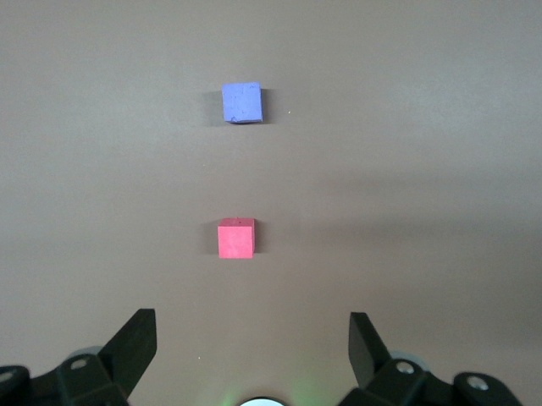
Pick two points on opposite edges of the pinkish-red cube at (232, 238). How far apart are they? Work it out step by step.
Physical size ≈ 6.5 cm
Opposite edges: (218, 238), (255, 238)
Size in pixels = 255 − 218 = 37 px
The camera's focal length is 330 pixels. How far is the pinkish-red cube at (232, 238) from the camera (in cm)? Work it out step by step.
Depth = focal length × physical size / size in pixels = 330 × 6.5 / 37 = 58.0 cm
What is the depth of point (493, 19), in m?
0.56
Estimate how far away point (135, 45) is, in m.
0.57
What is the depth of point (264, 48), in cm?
57.0
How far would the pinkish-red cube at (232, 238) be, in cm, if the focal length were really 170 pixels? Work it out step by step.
Depth = focal length × physical size / size in pixels = 170 × 6.5 / 37 = 29.9 cm
